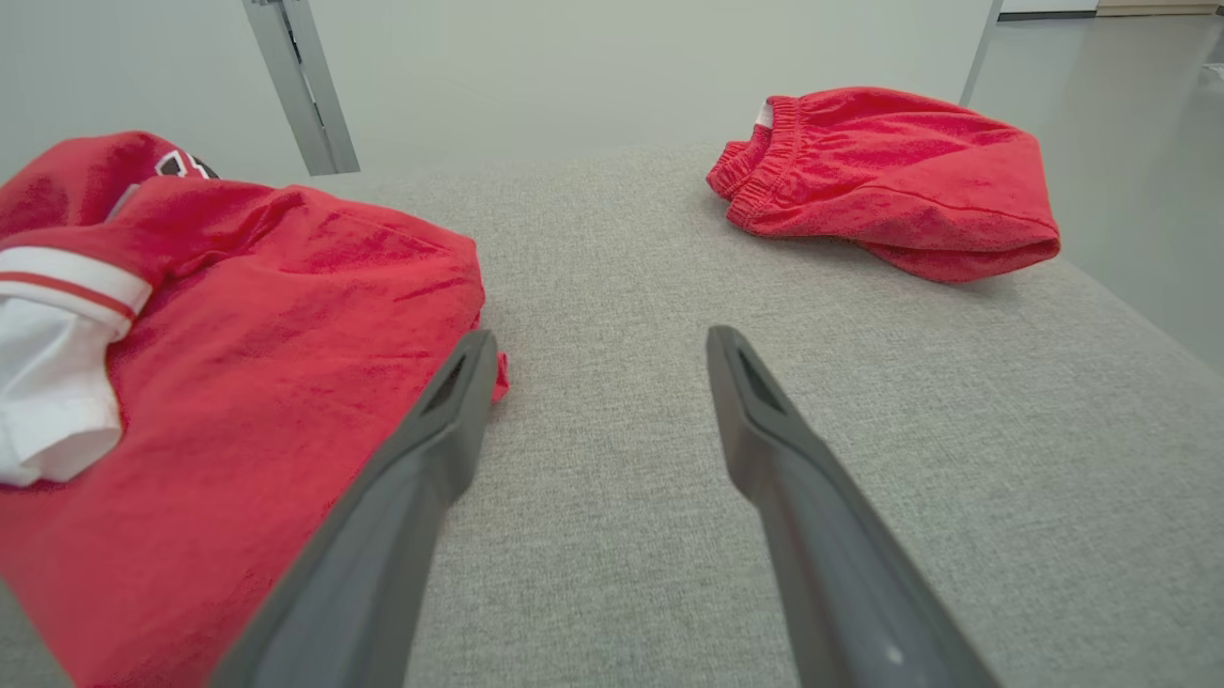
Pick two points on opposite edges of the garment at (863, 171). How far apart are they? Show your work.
Real size ≈ 16.7 cm
Edge pixels: (747, 142), (1055, 220)
Size in the image = sqrt((1055 - 747)^2 + (220 - 142)^2) = 318 px
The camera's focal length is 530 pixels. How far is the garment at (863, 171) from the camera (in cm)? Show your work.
Distance from the camera = focal length * real size / size in the image = 530 * 16.7 / 318 = 27.8 cm
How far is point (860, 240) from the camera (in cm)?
30.0
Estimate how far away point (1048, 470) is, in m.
0.194
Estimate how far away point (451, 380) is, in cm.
9.5
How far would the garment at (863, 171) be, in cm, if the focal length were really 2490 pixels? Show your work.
Distance from the camera = focal length * real size / size in the image = 2490 * 16.7 / 318 = 130.8 cm
